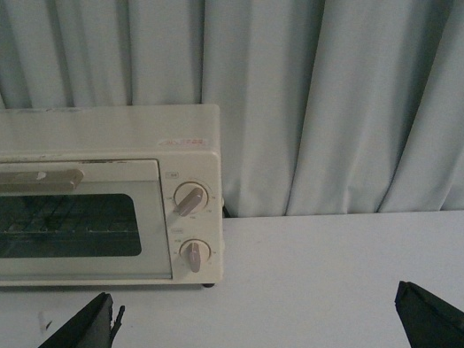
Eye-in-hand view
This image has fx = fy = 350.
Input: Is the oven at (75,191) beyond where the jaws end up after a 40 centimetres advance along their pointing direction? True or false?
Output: False
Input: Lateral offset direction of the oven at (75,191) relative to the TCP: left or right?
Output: Left
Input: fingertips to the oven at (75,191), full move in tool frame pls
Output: 15.6 centimetres to the left, then 9.7 centimetres down, then 26.6 centimetres forward
